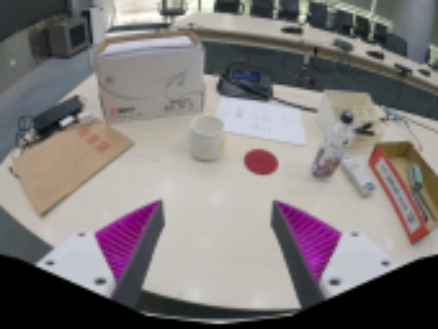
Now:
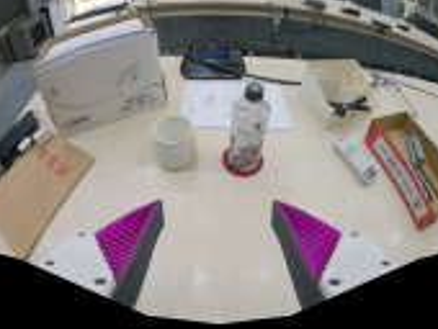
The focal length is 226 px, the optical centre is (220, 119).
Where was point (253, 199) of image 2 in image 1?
[265, 192]
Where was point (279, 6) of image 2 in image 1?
[310, 44]
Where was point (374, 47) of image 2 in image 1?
[396, 91]
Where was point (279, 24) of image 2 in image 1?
[309, 63]
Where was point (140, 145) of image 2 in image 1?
[176, 138]
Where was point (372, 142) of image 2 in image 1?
[374, 163]
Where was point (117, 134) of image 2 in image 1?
[156, 128]
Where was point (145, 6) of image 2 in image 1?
[187, 28]
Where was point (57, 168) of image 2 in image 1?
[97, 145]
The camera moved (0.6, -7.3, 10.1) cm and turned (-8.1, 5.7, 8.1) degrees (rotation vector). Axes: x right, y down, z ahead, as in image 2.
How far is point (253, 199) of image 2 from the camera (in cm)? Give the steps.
Match in image 1: (265, 192)
Lens distortion: small
Without the rotation = (265, 192) rotated by (8.1, -5.7, -8.1) degrees = (248, 152)
Parallax in y = 152 - 199 = -47 px
Pixels from centre = 152 - 119 = 33 px
Depth = (focal length · move down - pixels from centre · move ahead) / parallax = (226 · (-7.3) - 33 · 10.1) / (-47) = (-1649.8 - 333.3) / (-47) = -1983.1 / (-47) = 42.2 cm
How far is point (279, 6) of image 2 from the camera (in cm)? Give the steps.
Match in image 1: (310, 44)
Lens distortion: too large to triangulate
Estimated depth ≈ 161.8 cm
